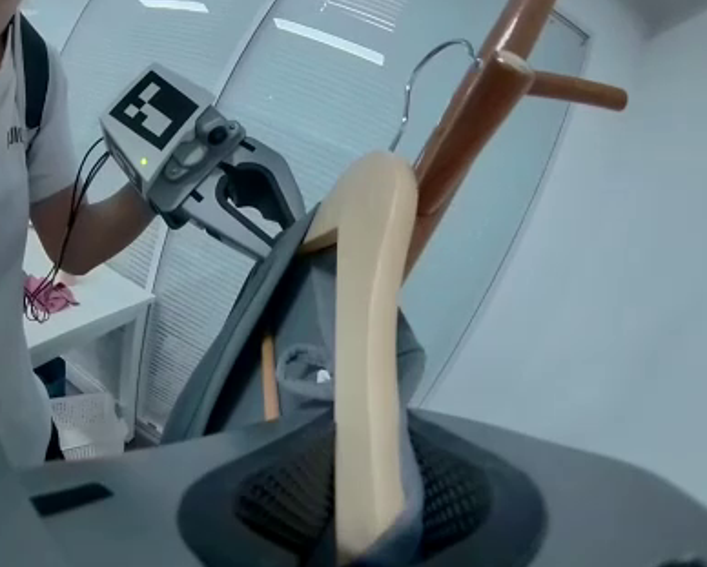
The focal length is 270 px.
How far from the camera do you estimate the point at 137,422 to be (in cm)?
82.1

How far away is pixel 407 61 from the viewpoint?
0.589m

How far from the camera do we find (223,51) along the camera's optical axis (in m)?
0.561

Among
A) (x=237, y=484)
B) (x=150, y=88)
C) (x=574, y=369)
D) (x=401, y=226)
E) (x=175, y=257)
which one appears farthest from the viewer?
(x=175, y=257)

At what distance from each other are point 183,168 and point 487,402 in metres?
0.828

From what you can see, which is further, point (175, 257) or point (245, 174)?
point (175, 257)

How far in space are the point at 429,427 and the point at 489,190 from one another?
0.722 meters

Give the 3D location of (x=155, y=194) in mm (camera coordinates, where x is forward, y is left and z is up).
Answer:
(193, 162, 71)

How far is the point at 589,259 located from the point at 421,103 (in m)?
0.579

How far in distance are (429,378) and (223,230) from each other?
727mm

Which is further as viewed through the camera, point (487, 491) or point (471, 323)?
point (471, 323)

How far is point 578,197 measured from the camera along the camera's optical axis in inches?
23.33

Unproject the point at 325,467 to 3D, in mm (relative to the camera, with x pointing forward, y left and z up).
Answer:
(95, 11, -70)

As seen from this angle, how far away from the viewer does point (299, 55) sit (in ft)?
1.898

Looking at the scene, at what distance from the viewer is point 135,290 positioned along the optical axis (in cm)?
68.1

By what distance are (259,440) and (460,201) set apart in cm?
70.8

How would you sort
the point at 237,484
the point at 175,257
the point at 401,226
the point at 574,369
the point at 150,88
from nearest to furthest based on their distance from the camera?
the point at 237,484 → the point at 401,226 → the point at 150,88 → the point at 574,369 → the point at 175,257

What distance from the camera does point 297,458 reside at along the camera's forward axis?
79 millimetres

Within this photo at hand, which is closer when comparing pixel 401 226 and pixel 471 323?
pixel 401 226

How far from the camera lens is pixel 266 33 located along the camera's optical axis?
1.833 feet

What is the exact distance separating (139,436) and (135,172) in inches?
43.79

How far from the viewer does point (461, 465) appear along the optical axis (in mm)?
71

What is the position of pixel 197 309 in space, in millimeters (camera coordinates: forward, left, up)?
(734, 445, -75)
